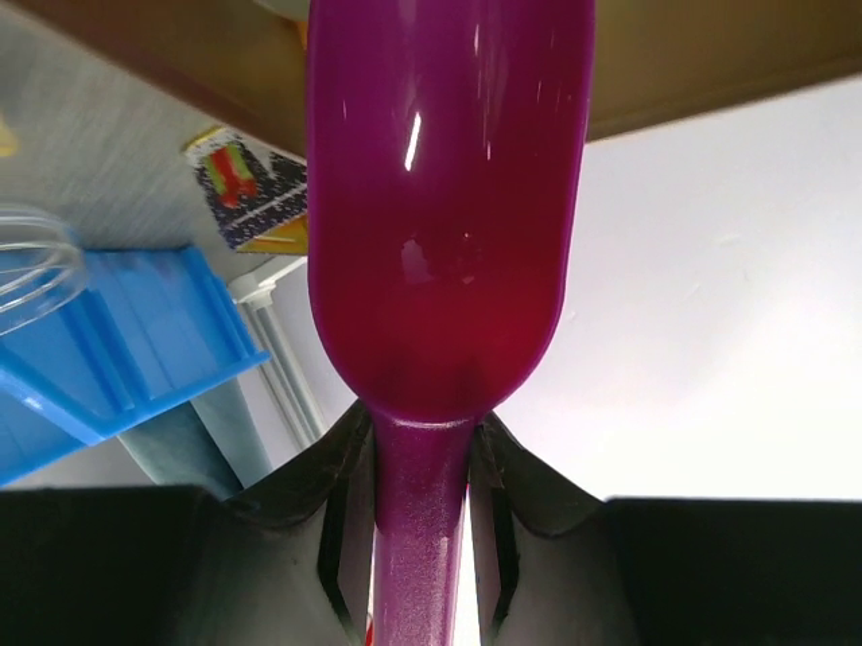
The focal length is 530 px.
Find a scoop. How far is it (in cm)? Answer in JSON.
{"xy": [447, 108], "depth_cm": 9.1}
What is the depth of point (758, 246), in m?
0.47
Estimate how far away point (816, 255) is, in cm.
45.1
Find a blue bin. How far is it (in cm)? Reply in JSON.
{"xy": [154, 333], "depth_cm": 34.6}
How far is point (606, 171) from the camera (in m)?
0.52
